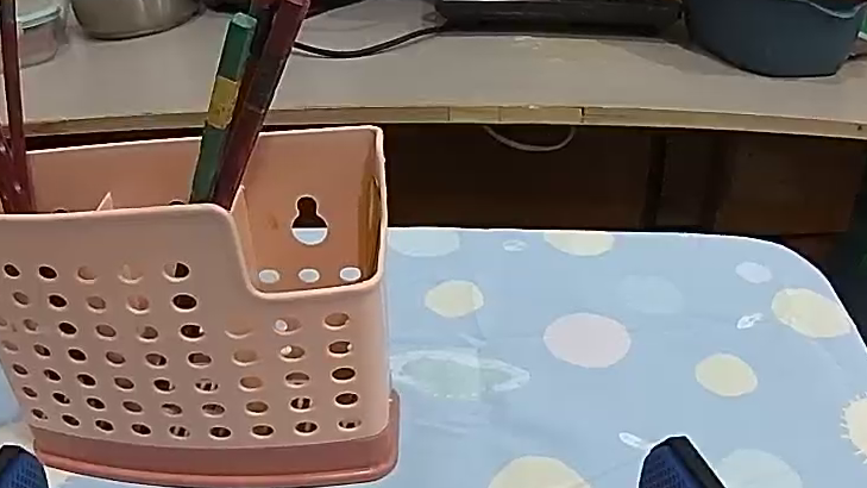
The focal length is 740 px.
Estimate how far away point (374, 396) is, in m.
0.309
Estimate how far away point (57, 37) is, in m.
0.856
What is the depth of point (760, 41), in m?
0.652
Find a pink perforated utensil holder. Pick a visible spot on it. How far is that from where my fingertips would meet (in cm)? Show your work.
Where the fingertips would meet: at (352, 451), depth ~ 12.9 cm
Pink perforated utensil holder: at (173, 343), depth ~ 28.9 cm
Forward = object depth - fingertip depth = 28.9 - 12.9 = 16.0 cm
Right of the fingertips ~ -7.0 cm
Down from the fingertips ~ 0.2 cm
Total distance = sqrt(forward**2 + right**2 + down**2) = sqrt(16.0**2 + (-7.0)**2 + 0.2**2) = 17.5 cm
